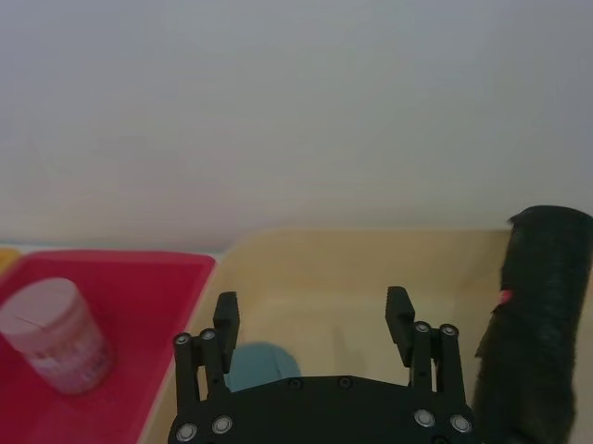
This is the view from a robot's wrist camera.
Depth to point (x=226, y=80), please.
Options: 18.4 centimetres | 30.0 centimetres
30.0 centimetres
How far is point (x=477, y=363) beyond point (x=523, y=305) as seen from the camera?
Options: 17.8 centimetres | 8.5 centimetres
8.5 centimetres
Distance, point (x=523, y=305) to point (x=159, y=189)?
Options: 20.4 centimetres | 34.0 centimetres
34.0 centimetres
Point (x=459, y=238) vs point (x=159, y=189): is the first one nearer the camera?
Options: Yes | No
Yes
